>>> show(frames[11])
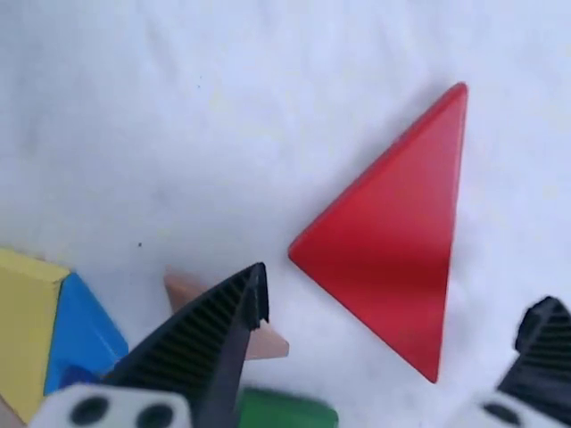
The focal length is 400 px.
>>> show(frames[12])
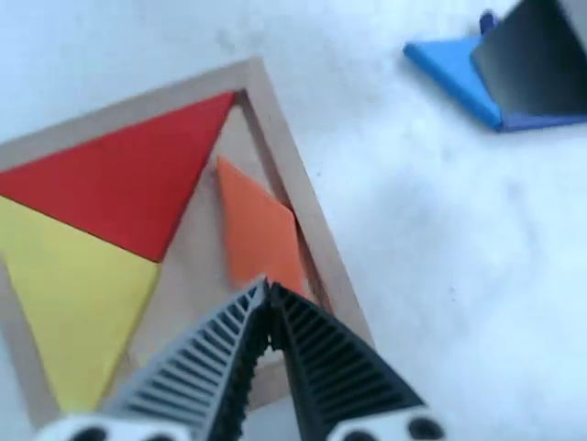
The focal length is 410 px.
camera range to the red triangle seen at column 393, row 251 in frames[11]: 0.12 m
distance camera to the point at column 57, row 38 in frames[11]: 0.11 m
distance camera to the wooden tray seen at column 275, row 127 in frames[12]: 0.16 m
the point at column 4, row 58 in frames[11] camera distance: 0.12 m
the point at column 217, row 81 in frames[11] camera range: 0.11 m
